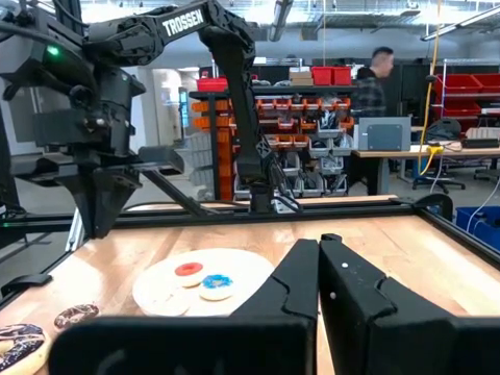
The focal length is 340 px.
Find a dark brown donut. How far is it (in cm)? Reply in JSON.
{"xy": [77, 310], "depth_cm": 42.3}
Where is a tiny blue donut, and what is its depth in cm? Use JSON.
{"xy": [214, 281], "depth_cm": 47.6}
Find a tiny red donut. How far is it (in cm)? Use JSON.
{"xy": [189, 269], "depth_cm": 50.5}
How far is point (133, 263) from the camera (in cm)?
58.2
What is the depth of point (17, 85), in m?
0.337
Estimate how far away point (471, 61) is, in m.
4.708
